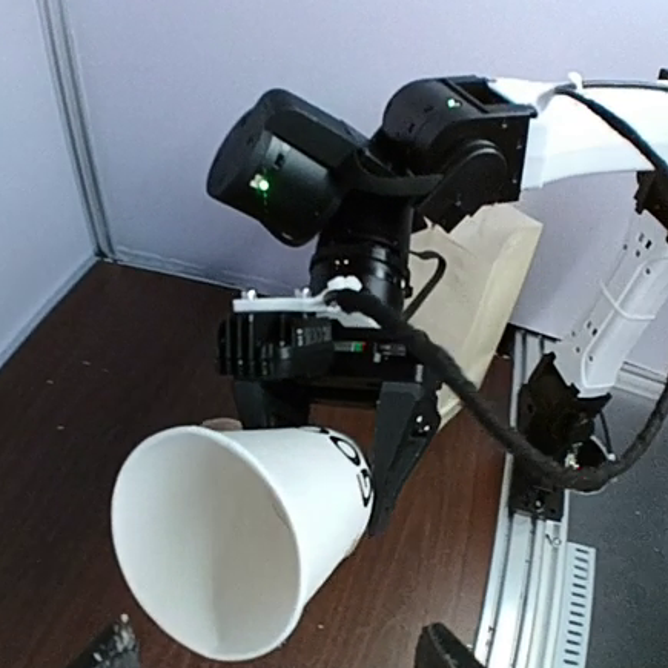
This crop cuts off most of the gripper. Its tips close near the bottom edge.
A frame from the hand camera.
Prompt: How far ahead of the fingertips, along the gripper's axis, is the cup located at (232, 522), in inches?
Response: 3.8 inches

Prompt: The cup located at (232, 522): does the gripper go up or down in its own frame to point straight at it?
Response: down

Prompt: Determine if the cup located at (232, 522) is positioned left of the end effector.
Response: yes

